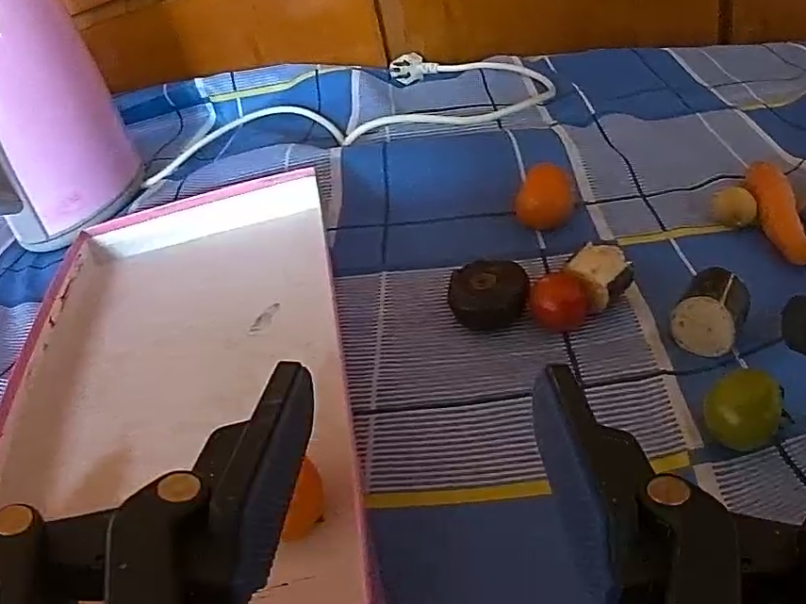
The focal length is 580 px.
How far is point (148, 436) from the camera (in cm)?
24.5
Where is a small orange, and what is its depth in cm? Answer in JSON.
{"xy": [543, 203], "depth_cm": 33.5}
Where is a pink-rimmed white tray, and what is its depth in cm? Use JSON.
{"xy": [166, 322], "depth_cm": 31.6}
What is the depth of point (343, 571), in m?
0.181
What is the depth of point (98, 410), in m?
0.262
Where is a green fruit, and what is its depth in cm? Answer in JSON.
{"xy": [742, 412], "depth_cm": 18.8}
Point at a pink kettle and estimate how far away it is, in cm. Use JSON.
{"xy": [45, 135], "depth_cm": 38.3}
